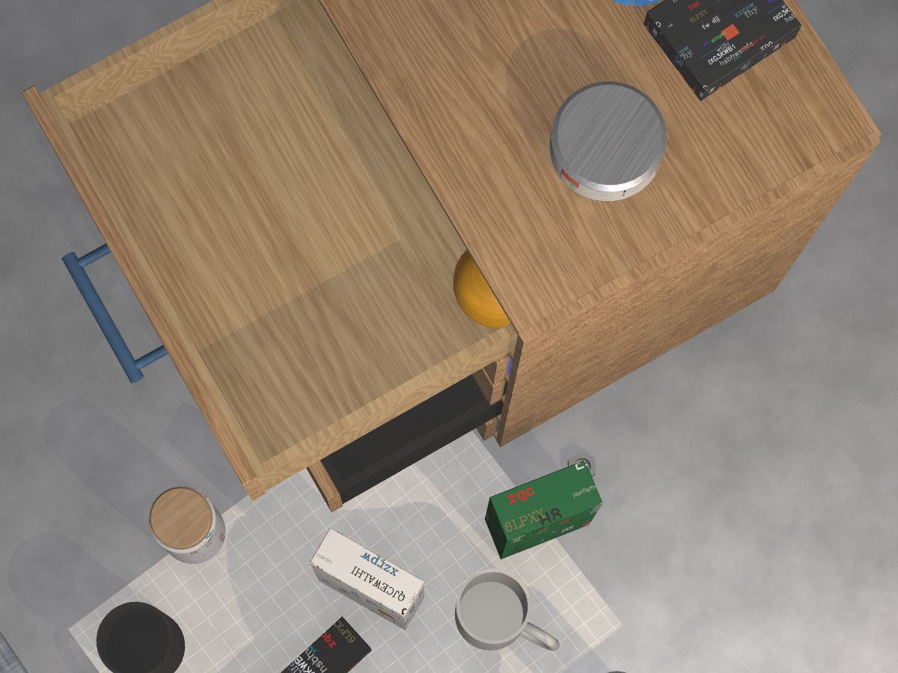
Does the can near <608, 140> measure less than 0.06 m from side to side?
no
Next, the distance between the mug near <497, 612> and the box near <542, 509>. Answer in meters. A rough figure will do.
0.2 m
From where this photo was taken, how far away is the can near <608, 140> (meters)? A rough figure will do.
1.6 m
